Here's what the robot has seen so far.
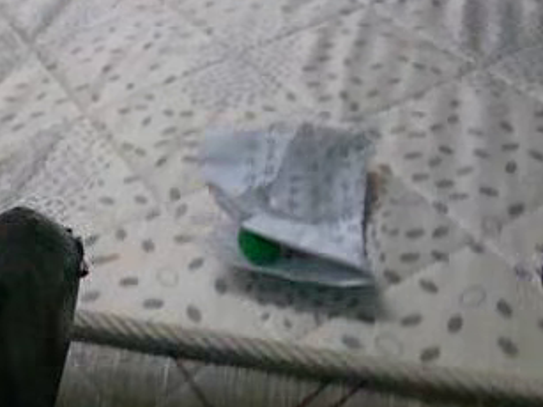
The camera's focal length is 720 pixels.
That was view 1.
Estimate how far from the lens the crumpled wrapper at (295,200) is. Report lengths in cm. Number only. 31.1
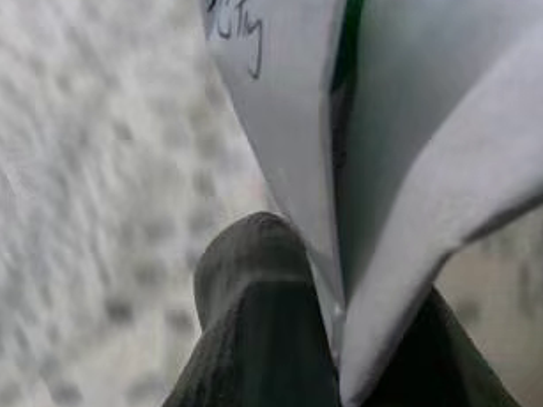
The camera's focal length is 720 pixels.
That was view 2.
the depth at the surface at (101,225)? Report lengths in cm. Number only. 19.3
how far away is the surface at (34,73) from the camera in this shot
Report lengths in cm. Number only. 25.1
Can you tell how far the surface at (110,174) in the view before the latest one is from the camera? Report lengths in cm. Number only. 36.6
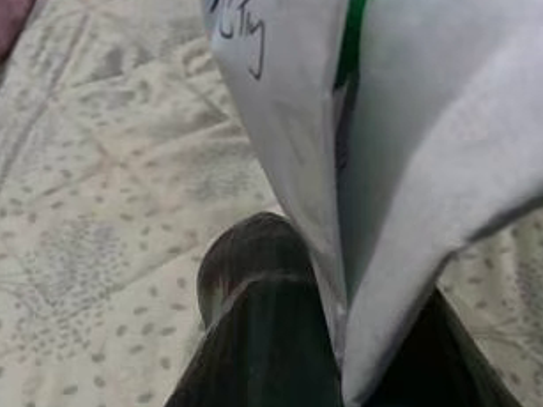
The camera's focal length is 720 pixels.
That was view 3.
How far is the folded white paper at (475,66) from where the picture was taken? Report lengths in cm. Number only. 6.6
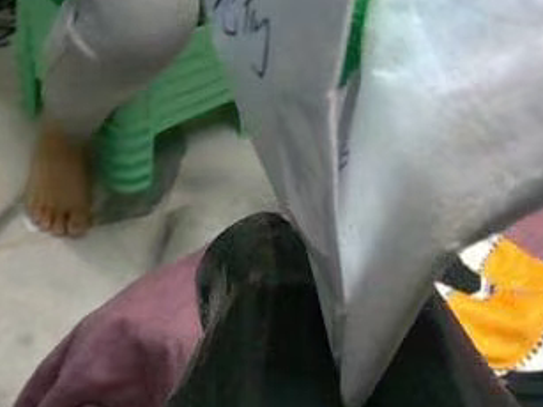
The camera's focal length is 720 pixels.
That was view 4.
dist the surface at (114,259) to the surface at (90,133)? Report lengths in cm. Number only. 18.5
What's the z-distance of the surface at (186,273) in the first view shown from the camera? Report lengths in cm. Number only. 31.0
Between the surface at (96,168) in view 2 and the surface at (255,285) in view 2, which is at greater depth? surface at (96,168) in view 2
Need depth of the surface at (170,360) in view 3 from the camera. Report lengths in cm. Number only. 40.7
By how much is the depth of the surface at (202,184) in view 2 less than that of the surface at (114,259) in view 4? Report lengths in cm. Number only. 84.2
